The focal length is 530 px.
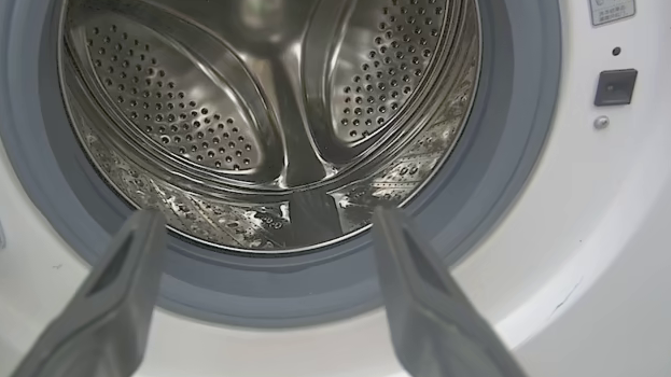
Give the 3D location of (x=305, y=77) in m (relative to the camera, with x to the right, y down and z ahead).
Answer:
(-0.045, -0.162, 0.777)

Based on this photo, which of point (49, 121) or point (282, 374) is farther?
point (282, 374)

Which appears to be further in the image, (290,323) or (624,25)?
(290,323)

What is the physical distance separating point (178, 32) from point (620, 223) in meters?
0.575

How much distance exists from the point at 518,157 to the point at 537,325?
132mm

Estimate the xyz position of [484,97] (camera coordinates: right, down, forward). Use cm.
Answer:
(9.9, -6.1, 37.2)

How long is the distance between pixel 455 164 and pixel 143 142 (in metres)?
0.495

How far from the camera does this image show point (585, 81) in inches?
13.26

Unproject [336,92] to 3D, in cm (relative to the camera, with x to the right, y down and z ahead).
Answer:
(0.0, -14.3, 79.4)

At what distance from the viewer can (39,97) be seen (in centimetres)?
30.1

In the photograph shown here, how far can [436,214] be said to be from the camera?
39.7cm

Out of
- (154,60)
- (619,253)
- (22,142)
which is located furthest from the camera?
(154,60)

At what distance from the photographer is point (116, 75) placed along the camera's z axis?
69.5 centimetres

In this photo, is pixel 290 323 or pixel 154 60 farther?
pixel 154 60

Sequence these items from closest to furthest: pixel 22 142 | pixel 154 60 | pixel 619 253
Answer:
pixel 22 142 < pixel 619 253 < pixel 154 60

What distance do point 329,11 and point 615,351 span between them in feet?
1.750

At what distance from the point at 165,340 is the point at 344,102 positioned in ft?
1.632

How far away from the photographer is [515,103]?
33.9 cm

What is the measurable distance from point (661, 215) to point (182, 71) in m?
0.590

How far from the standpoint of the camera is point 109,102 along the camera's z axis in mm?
707

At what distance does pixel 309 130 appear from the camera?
811mm

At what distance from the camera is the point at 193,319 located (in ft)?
1.266

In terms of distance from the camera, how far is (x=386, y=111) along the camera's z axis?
818 millimetres
